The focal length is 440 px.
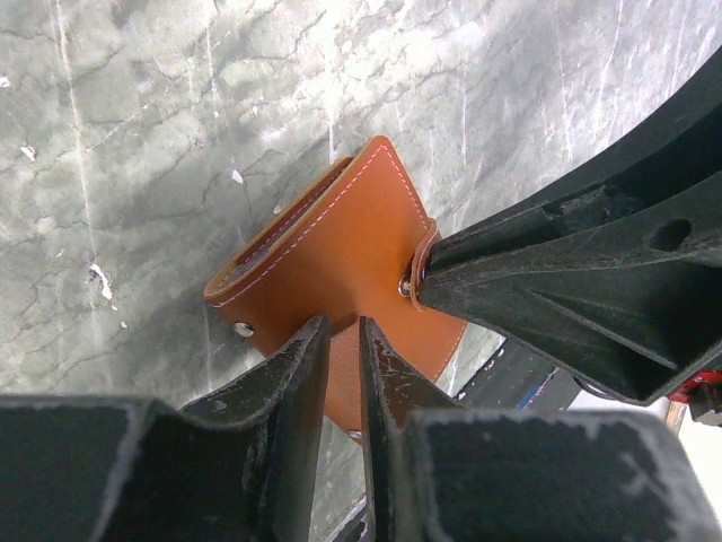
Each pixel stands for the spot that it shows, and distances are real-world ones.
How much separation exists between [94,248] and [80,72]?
0.141 feet

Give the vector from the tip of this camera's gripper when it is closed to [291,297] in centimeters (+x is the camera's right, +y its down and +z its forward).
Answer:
(-2.3, -1.1, -1.1)

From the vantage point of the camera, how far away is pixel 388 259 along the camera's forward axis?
0.526ft

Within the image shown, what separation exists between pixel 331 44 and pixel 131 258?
0.093m

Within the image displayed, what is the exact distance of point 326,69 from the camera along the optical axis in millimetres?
148

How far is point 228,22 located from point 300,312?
0.088m

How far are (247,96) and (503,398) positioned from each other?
24.0 centimetres

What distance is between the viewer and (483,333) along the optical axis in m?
0.253

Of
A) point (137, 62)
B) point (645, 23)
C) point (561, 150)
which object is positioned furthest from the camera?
point (645, 23)

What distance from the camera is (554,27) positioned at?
23.1 cm

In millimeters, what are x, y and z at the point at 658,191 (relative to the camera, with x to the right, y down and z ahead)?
(85, -24, 125)

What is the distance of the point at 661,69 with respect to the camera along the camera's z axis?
1.112ft

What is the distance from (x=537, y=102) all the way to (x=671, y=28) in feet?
0.644

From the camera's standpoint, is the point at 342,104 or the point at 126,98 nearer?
the point at 126,98

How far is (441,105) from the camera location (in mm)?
188

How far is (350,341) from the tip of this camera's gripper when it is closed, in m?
0.014

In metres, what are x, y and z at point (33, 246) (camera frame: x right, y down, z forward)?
(-0.080, -0.007, 0.107)

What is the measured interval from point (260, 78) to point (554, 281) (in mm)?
108

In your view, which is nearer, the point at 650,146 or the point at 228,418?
the point at 228,418

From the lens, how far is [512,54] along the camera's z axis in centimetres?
21.2

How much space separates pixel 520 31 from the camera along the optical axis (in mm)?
213

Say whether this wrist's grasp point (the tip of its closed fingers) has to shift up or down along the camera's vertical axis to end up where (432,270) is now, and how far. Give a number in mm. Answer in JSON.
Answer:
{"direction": "up", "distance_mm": 20}

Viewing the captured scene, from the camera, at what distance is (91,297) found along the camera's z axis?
4.63 inches

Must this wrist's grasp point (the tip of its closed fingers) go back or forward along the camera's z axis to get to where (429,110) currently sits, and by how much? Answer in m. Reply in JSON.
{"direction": "forward", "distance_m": 0.035}

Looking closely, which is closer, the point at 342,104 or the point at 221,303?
the point at 221,303

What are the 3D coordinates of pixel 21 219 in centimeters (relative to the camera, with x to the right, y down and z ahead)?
(-8.0, -1.3, 10.4)

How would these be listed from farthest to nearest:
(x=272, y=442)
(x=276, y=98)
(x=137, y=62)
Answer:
(x=276, y=98) > (x=137, y=62) > (x=272, y=442)
